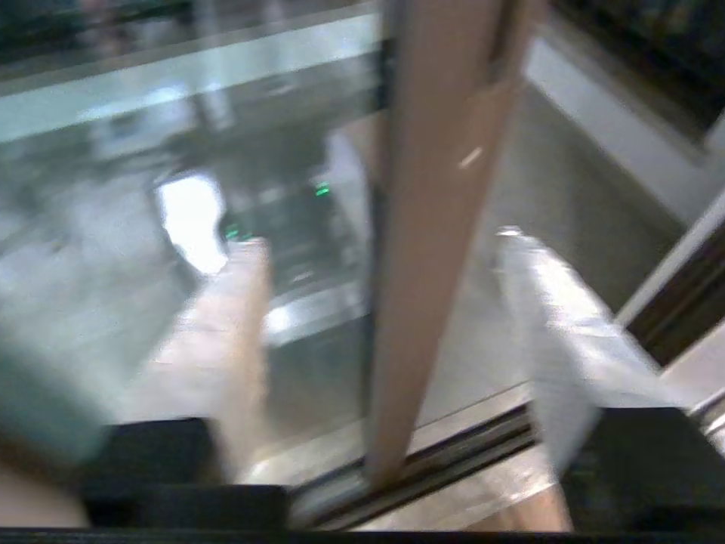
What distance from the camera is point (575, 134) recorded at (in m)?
1.740

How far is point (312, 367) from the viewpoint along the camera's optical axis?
1.249 meters

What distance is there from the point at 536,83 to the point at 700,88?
53.1 cm

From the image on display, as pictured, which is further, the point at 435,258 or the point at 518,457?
the point at 518,457

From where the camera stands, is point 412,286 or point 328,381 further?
point 328,381

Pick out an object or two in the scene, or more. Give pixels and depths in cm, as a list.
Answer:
- floor track [431, 464]: 116.0 cm

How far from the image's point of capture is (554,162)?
1699 millimetres

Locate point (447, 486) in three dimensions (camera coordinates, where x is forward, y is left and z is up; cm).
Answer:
(111.0, -19.2, -48.6)

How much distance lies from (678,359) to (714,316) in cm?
13.9

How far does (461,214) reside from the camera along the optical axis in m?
0.355

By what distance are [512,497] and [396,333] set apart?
2.563ft

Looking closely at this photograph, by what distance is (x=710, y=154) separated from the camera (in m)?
1.354

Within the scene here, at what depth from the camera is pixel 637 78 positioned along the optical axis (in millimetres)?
1531

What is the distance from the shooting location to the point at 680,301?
87.9 cm

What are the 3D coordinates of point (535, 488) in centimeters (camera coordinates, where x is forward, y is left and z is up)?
(105.4, -37.1, -46.4)

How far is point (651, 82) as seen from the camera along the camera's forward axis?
1.513m

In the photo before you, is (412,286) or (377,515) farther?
(377,515)

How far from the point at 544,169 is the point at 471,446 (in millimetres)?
979
